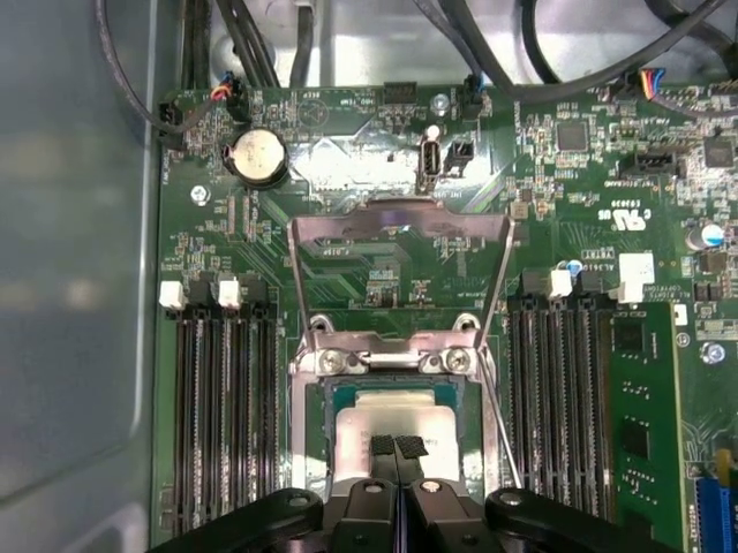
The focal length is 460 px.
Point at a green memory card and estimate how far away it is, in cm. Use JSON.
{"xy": [639, 438], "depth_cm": 14.9}
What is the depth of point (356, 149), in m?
0.180
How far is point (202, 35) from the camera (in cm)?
20.1
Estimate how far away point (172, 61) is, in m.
0.193
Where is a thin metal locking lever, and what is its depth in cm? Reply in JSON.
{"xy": [498, 416], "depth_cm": 16.8}
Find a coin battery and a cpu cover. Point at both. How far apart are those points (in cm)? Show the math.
Coin battery: at (261, 153), depth ≈ 17.4 cm
Cpu cover: at (399, 221), depth ≈ 11.9 cm
Gap across the image ≈ 5.9 cm
Depth gap = 17.4 - 11.9 = 5.5 cm
Total distance = sqrt(gap across the image^2 + depth gap^2) = sqrt(5.9^2 + 5.5^2) = 8.1 cm
